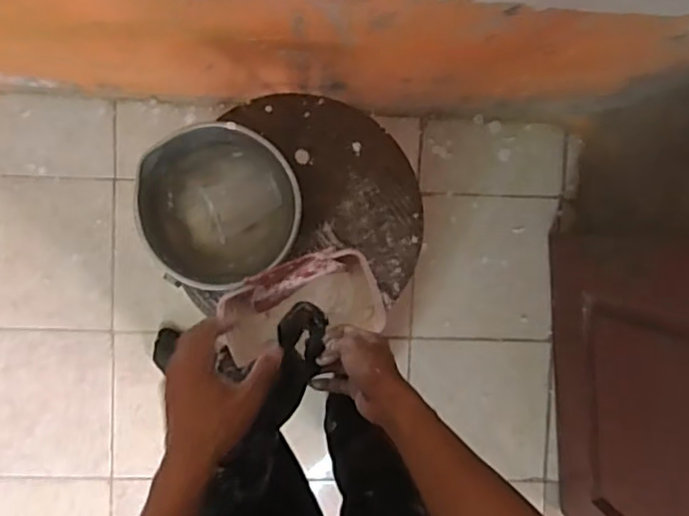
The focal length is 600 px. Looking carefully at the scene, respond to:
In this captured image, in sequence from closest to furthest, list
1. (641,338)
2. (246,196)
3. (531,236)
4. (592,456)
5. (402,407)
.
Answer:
(402,407) → (246,196) → (641,338) → (592,456) → (531,236)

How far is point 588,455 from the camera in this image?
1.161 m

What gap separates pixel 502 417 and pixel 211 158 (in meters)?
0.852

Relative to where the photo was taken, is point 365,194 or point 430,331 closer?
point 365,194

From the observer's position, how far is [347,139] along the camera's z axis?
0.774 m

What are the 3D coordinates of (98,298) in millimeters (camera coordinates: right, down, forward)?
(-496, 81, 1215)

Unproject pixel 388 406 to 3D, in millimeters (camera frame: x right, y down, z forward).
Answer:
(41, 138, 559)

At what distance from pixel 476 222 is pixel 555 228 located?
166 mm

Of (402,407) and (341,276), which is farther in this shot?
(341,276)

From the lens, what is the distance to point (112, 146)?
118.8 cm

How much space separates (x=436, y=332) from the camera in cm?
124.9

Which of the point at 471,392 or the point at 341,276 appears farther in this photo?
the point at 471,392

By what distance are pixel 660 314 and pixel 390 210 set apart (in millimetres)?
443

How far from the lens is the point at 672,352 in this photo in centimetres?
86.2

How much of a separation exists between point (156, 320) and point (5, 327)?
0.294 m

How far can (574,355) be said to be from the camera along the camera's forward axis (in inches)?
46.96

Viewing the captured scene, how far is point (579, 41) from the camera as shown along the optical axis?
2.428 ft

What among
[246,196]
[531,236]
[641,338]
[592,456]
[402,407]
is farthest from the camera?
[531,236]

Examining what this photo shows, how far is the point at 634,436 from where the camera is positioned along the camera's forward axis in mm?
982

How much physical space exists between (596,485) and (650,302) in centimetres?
42.3

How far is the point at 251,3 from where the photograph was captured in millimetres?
657

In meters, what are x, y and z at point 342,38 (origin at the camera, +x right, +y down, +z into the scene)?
(-0.003, -0.283, 0.778)

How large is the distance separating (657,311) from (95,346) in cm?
102.6
